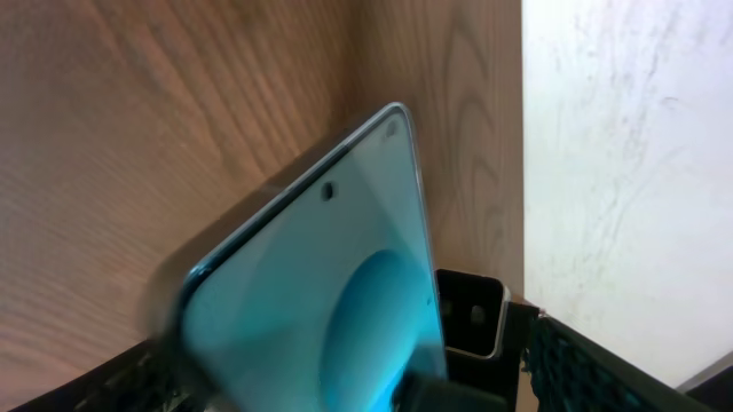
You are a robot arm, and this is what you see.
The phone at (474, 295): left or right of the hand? right
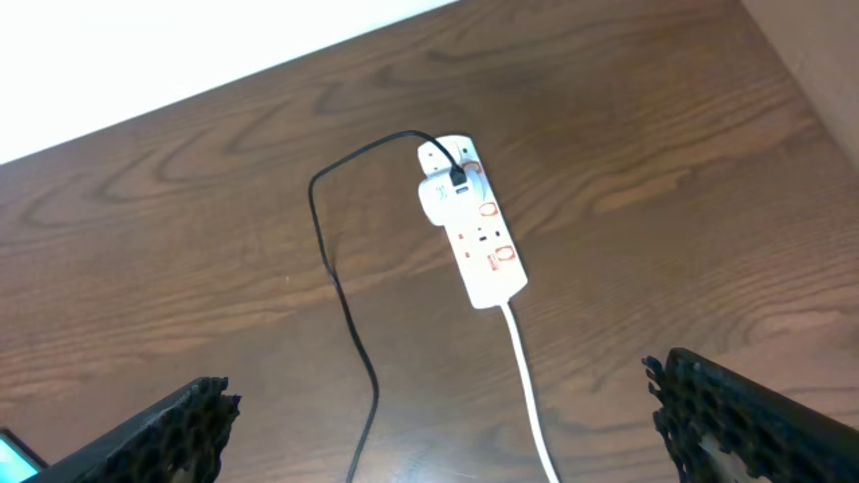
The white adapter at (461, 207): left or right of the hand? right
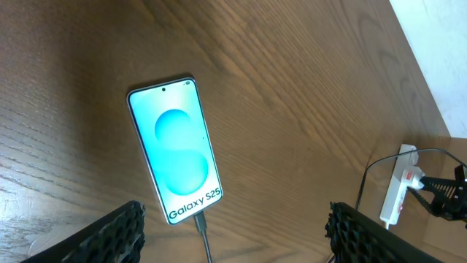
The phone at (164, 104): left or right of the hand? left
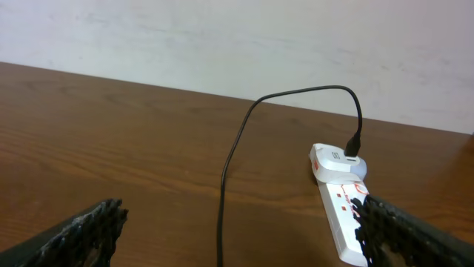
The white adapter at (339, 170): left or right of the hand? right
